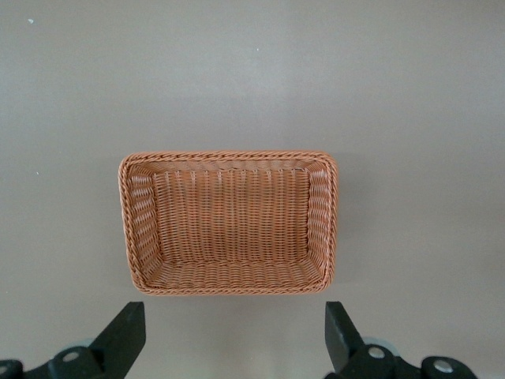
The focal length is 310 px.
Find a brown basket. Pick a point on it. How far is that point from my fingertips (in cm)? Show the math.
Where the fingertips would meet: at (235, 308), depth ≈ 16.4 cm
Brown basket: at (239, 223), depth ≈ 55.2 cm
Ahead = object depth - fingertip depth = 55.2 - 16.4 = 38.8 cm
Right of the fingertips ≈ -1.8 cm
Down from the fingertips ≈ -0.8 cm
Distance = sqrt(ahead^2 + right^2 + down^2) = sqrt(38.8^2 + (-1.8)^2 + (-0.8)^2) = 38.8 cm
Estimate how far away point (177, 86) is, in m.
0.502
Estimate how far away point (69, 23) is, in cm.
47.9
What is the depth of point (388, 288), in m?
0.588
